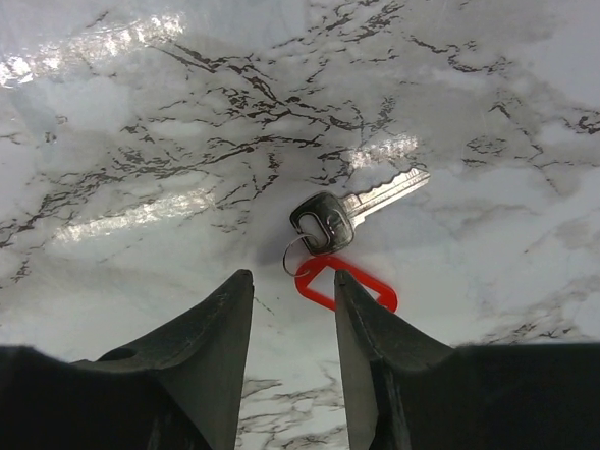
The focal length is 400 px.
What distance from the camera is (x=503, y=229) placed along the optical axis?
0.158m

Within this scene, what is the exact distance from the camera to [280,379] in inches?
7.59

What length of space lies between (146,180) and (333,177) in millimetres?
67

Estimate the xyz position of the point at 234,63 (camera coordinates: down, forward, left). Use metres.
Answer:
(-0.051, 0.126, 0.020)

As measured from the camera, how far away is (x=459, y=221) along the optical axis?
156mm

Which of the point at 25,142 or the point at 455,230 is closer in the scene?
the point at 25,142

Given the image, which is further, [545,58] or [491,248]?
[491,248]

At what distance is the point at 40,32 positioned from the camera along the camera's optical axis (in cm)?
11.9

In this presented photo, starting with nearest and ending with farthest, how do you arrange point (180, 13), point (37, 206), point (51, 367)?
point (51, 367)
point (180, 13)
point (37, 206)

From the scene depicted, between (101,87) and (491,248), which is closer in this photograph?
(101,87)

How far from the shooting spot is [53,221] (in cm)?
14.9

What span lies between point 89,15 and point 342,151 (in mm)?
88

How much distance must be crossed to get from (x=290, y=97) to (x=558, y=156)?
0.101 m

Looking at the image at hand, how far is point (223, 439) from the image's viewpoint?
0.317 feet

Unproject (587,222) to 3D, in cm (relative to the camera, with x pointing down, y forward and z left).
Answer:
(-0.1, 15.8, -11.7)

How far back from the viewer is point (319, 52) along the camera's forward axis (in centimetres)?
12.5

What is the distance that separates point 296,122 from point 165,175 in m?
0.050

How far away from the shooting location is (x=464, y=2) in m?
0.120

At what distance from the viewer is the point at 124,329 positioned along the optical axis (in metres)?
0.174

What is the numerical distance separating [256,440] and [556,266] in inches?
6.79

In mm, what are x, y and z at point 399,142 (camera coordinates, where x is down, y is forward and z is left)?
(-29, 140, -35)

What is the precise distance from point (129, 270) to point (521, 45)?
0.531 feet

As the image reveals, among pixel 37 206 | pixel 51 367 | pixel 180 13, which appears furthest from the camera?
pixel 37 206
